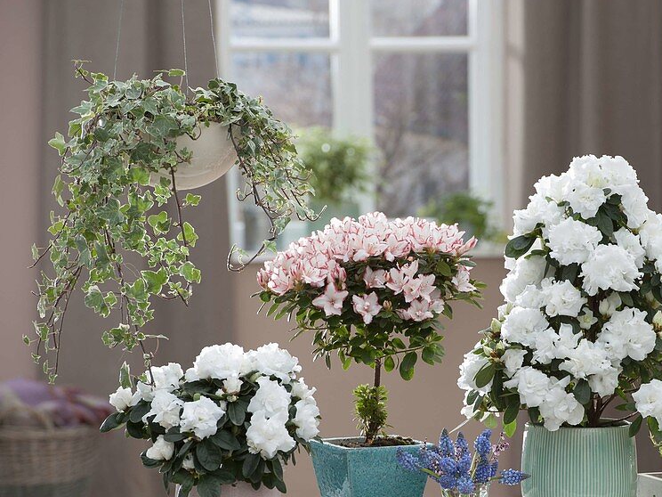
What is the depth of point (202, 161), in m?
4.314
